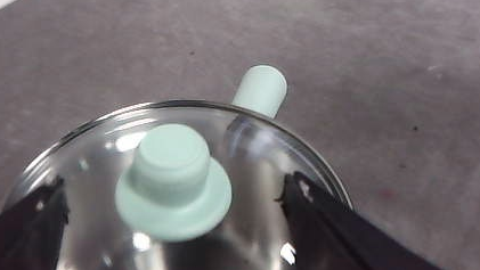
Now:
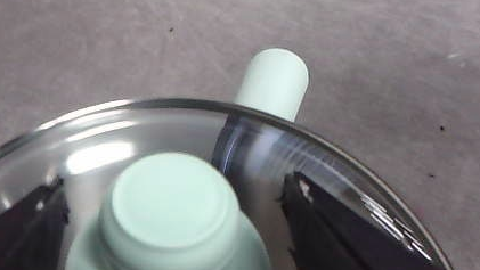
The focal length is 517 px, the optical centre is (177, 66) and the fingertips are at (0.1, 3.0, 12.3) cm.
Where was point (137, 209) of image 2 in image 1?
[152, 150]
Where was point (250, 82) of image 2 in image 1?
[242, 90]
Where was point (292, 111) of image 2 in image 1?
[272, 110]
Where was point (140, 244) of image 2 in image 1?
[154, 167]
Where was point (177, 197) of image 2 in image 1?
[174, 144]
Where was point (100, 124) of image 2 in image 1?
[136, 119]
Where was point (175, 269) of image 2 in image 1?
[172, 179]
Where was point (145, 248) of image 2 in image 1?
[156, 169]
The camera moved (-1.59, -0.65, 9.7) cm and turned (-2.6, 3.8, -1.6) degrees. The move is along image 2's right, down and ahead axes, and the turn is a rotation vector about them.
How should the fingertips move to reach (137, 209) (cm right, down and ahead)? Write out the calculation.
Same point in image 1: (152, 150)
Lens distortion: small
With the camera's turn undone = (152, 150) rotated by (2.6, -3.8, 1.6) degrees = (116, 125)
Parallax in y = 125 - 209 = -84 px
Pixels from centre = 125 - 66 = 59 px
Depth = (focal length * move down - pixels from centre * move ahead) / parallax = (517 * (-0.65) - 59 * 9.7) / (-84) = (-336.05 - 572.3) / (-84) = -908.35 / (-84) = 10.8 cm
Right of the camera = (x - centre x) * depth / focal length = (137 - 177) * 10.8 / 517 = -0.8 cm
Down from the camera = (y - centre y) * depth / focal length = (209 - 66) * 10.8 / 517 = 3.0 cm
From the fingertips = (right, down, depth) - fingertips = (-0.8, 3.0, 10.8) - (0.1, 3.0, 12.3) = (-0.9, 0.0, -1.5) cm
Would the fingertips close on that exact spot? yes
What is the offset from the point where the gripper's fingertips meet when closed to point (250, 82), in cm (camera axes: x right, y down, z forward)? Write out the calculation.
Same point in image 1: (242, 90)
Lens distortion: small
With the camera's turn undone = (242, 90) rotated by (2.6, -3.8, 1.6) degrees = (207, 68)
Parallax in x = 207 - 250 = -43 px
Pixels from centre = 207 - 177 = 30 px
Depth = (focal length * move right - pixels from centre * move ahead) / parallax = (517 * (-1.59) - 30 * 9.7) / (-43) = (-822.03 - 291) / (-43) = -1113.03 / (-43) = 25.9 cm
Right of the camera = (x - centre x) * depth / focal length = (250 - 177) * 25.9 / 517 = 3.7 cm
Down from the camera = (y - centre y) * depth / focal length = (82 - 66) * 25.9 / 517 = 0.8 cm
From the fingertips = (right, down, depth) - fingertips = (3.7, 0.8, 25.9) - (0.1, 3.0, 12.3) = (3.6, -2.2, 13.6) cm
Would the fingertips close on that exact spot? no
